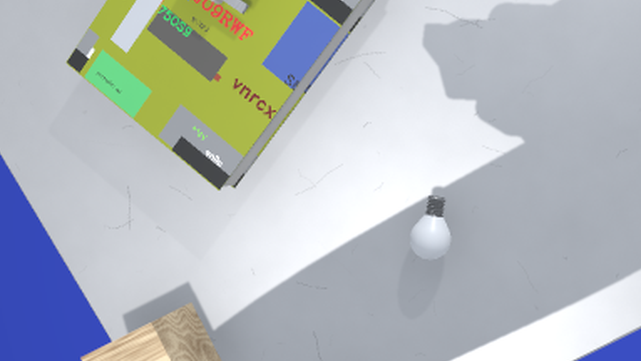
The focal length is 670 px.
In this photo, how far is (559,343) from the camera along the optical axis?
41.9cm

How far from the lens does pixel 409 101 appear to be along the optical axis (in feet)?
1.439

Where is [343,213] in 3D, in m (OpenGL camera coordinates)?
(0.016, -0.022, -0.454)

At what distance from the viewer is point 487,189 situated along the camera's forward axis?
1.403 feet

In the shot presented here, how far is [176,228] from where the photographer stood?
486 mm

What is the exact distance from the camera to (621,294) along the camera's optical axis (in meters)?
0.408

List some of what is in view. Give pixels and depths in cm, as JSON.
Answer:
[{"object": "bulb", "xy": [430, 231], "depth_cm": 41.4}, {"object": "book", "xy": [225, 54], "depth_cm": 44.2}]

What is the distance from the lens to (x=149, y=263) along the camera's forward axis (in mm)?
493

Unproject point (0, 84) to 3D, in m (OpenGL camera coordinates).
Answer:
(-0.227, 0.068, -0.516)

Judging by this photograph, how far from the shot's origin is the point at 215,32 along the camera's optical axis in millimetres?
443

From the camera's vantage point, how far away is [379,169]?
1.464 feet
